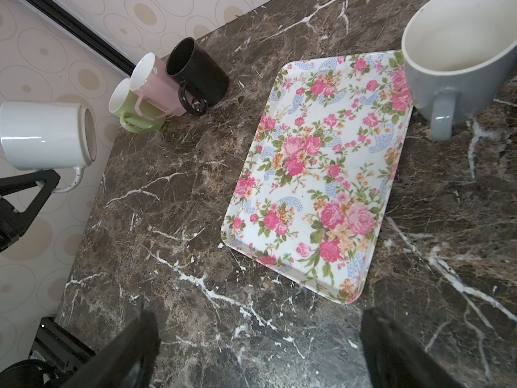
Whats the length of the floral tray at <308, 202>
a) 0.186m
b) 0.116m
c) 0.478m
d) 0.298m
d
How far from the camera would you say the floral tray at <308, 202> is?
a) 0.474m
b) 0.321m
b
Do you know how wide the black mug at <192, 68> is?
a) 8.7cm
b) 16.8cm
a
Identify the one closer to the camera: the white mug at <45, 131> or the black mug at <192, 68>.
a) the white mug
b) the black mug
a
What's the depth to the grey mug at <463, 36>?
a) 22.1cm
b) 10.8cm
a
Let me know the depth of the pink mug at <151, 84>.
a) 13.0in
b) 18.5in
b
